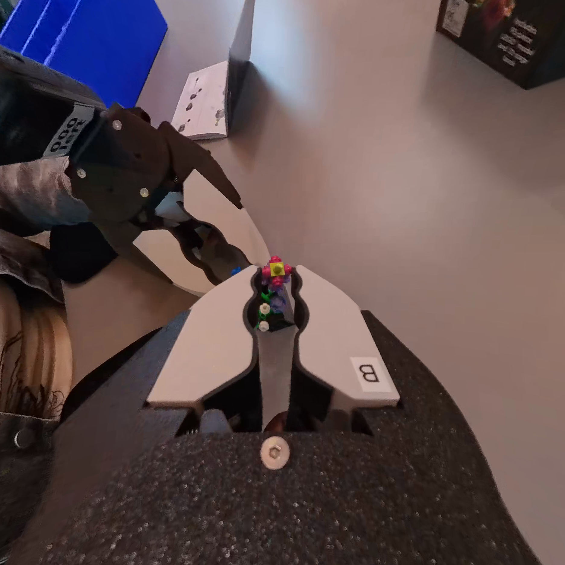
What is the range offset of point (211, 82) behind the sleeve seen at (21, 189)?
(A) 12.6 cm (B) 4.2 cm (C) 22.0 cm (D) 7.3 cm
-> D
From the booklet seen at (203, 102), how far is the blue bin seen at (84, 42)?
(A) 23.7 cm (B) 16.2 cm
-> B
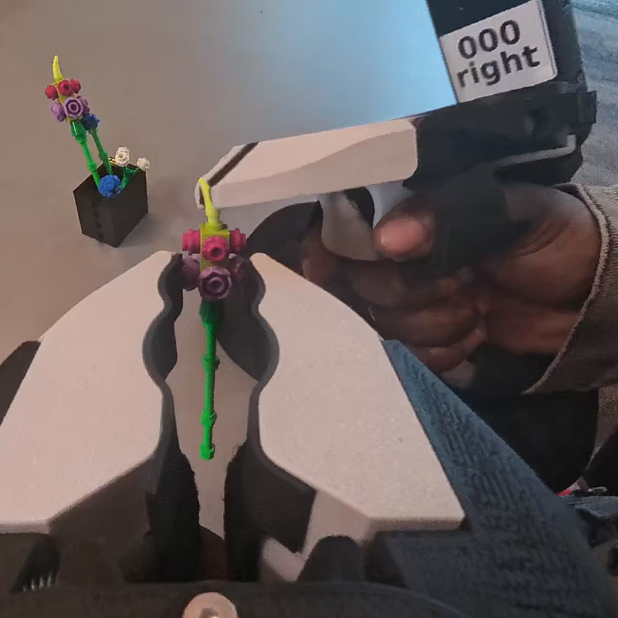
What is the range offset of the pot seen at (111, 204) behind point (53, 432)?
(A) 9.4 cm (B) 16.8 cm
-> B
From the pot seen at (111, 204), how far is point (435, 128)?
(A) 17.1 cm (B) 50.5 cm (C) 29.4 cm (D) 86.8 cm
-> A
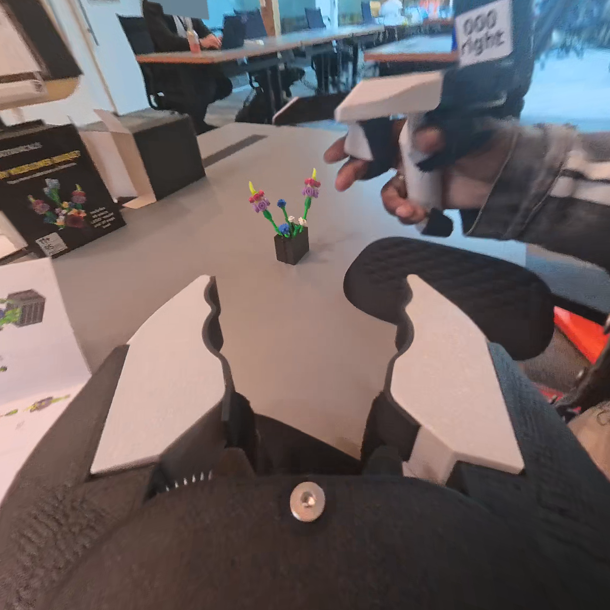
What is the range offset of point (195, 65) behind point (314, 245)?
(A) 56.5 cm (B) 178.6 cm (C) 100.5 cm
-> B
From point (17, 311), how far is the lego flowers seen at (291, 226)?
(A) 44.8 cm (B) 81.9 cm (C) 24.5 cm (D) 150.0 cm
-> C
